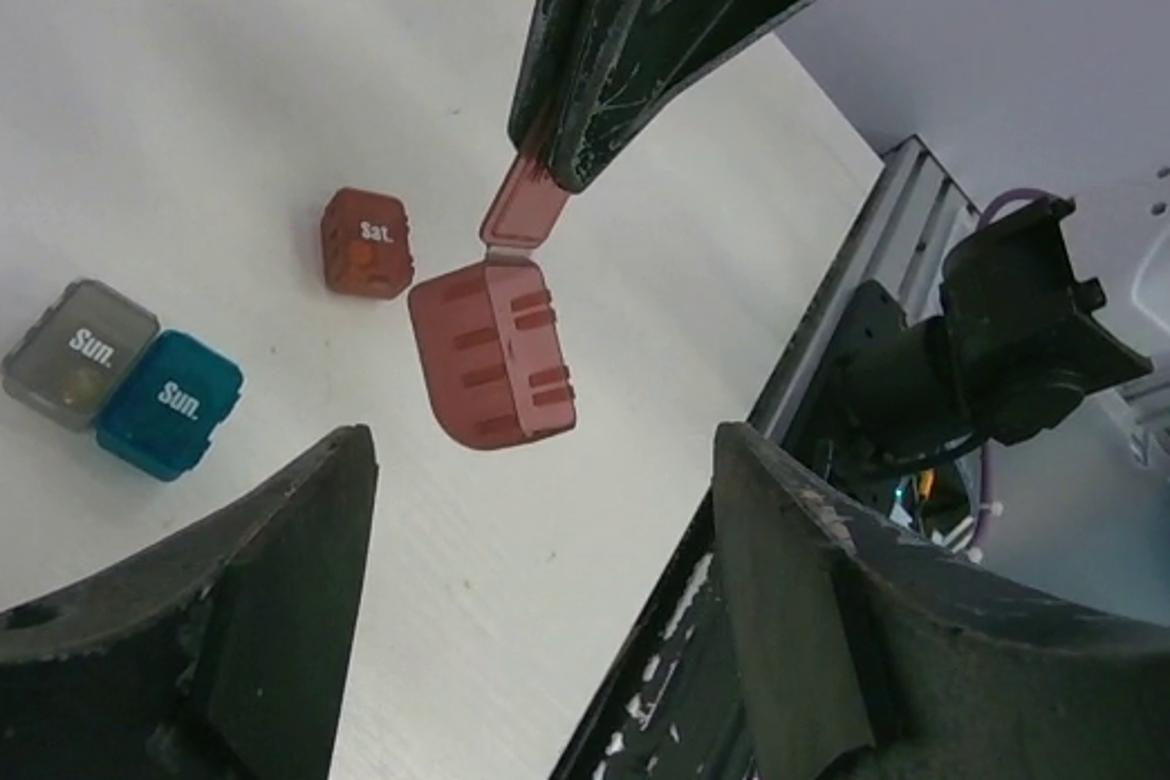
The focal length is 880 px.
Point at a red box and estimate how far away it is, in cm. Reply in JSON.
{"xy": [368, 261], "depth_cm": 31.6}
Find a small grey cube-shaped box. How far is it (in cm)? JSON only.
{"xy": [75, 357], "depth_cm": 24.4}
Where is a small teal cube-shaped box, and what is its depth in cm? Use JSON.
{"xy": [160, 420], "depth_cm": 25.0}
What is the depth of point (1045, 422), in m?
0.385
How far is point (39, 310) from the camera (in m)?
0.266
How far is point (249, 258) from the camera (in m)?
0.315
